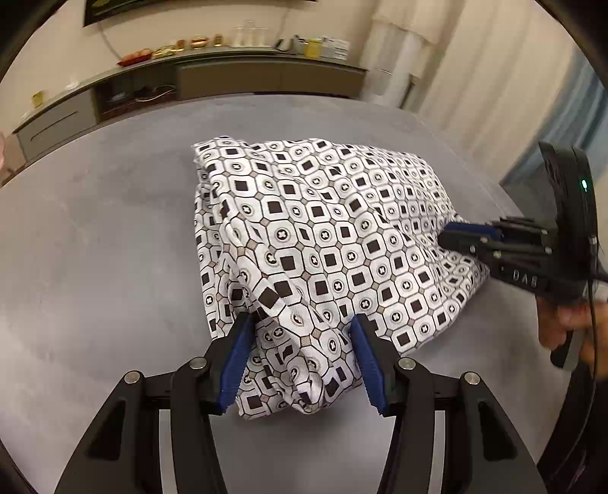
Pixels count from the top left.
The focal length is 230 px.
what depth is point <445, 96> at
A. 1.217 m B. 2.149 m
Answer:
A
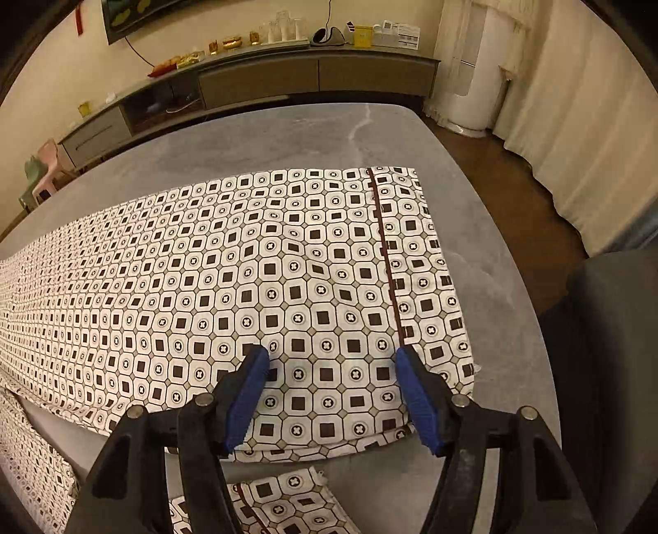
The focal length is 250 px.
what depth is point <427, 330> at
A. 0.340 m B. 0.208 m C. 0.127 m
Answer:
C
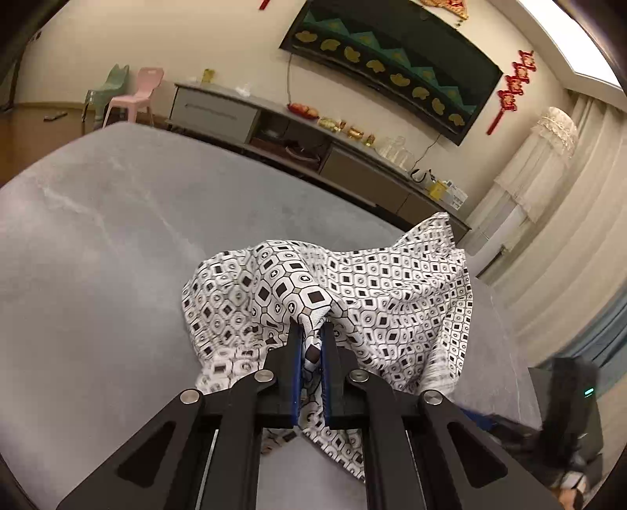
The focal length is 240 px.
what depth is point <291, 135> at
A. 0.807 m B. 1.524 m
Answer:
B
